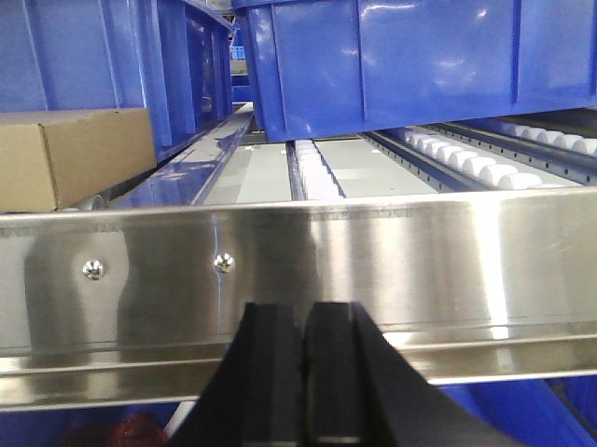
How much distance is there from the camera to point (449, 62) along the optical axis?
58.1 centimetres

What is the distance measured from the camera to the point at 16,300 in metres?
0.202

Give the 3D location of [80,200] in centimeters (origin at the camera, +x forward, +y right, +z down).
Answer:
(31.1, -14.6, -0.4)

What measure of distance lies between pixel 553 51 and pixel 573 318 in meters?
0.482

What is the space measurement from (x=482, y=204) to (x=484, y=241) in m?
0.017

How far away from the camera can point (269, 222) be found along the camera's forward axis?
0.200 meters

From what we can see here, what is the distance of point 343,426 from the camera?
7.2 centimetres

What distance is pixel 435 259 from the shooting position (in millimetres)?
207

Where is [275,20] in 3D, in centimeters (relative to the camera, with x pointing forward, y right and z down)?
(55.3, -2.8, -22.3)

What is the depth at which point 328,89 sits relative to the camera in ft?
1.919

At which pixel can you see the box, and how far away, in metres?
(76,158), 0.309 metres

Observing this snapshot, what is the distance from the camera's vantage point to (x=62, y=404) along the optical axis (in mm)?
209

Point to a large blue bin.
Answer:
[411, 60]

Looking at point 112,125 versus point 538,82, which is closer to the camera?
point 112,125

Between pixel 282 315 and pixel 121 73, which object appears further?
pixel 121 73

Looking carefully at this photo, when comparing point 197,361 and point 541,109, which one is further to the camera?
point 541,109

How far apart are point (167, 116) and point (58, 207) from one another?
0.196 meters

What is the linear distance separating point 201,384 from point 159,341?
28 mm

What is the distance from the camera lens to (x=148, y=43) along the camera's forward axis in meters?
0.433
